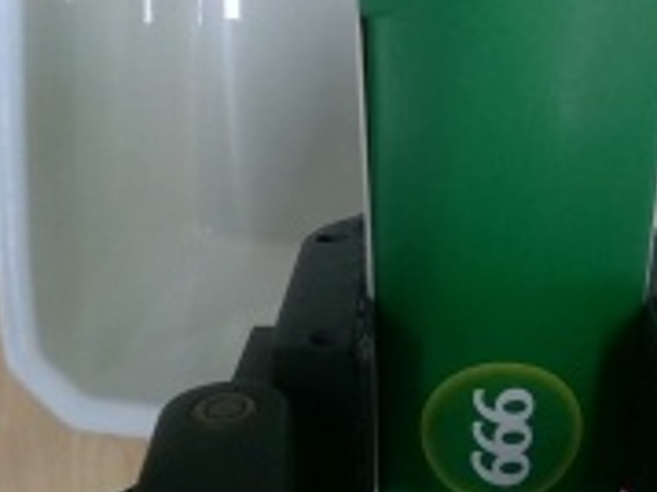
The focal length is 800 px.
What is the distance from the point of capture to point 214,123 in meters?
0.28

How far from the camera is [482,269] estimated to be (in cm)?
8.2

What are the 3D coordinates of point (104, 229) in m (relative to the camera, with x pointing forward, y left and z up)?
(0.202, 0.054, 0.004)

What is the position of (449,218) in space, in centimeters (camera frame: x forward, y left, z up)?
(8.1, -1.2, 0.3)

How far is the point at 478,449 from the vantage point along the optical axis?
0.288ft

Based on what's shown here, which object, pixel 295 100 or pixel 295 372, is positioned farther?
pixel 295 100

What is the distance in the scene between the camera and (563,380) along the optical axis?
8.5 cm

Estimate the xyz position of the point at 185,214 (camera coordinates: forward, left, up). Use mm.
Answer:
(289, 50, 11)

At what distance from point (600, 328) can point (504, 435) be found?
1.6cm

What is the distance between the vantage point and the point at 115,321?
192 mm

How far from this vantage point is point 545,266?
81 millimetres

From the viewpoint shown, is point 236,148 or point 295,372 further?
point 236,148

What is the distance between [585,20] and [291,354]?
0.04 meters

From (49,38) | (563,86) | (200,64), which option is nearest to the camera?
(563,86)

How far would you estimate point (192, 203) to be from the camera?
0.29 m

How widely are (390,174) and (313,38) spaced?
0.20 meters

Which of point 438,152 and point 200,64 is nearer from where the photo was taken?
point 438,152

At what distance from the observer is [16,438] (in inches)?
12.27

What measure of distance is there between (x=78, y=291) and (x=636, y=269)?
0.447 ft

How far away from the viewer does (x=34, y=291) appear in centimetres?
16.4

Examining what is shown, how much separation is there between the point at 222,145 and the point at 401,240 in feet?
0.69

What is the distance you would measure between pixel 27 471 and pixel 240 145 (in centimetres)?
15.0

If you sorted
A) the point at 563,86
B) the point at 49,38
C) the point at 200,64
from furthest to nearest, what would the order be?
the point at 200,64 > the point at 49,38 > the point at 563,86
